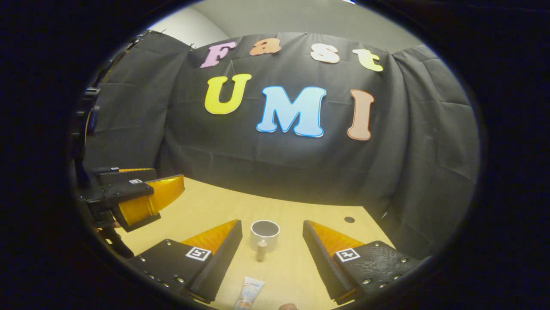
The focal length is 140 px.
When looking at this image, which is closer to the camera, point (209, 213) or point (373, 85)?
point (209, 213)

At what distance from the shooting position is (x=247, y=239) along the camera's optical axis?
14.13 inches

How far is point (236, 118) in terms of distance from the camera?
2.345ft

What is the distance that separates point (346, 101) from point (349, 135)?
8.17 inches

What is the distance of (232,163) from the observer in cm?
75.9

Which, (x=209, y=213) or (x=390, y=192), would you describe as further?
(x=390, y=192)

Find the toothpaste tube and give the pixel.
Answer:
[249,295]

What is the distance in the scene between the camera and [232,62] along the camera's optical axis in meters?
0.661

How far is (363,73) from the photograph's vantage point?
54.0cm

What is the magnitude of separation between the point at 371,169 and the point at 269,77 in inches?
32.50

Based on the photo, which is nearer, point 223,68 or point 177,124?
point 223,68

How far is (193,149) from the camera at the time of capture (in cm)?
78.8

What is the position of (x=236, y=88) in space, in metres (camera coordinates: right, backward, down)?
(-0.228, -0.686, -0.464)

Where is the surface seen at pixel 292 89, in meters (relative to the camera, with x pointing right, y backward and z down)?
(0.091, -0.646, -0.418)

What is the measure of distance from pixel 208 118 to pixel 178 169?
485mm

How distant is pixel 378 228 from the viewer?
383 millimetres

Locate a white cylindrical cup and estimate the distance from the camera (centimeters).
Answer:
[264, 233], 33.7 centimeters

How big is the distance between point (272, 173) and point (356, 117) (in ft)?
1.851

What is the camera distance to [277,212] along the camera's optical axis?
1.754 ft
